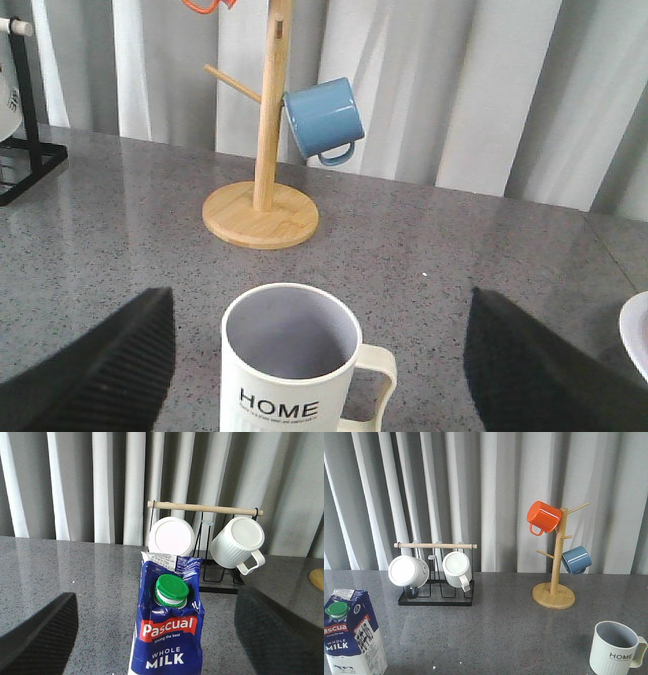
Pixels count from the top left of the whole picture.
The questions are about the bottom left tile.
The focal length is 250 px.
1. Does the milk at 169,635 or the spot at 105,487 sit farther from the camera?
The spot at 105,487.
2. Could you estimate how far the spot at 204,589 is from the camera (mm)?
540mm.
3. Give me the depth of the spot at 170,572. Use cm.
24.4cm.
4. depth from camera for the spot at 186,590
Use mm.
221mm.
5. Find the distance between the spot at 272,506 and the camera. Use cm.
70.7cm.
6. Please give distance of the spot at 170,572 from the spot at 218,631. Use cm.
25.1cm.
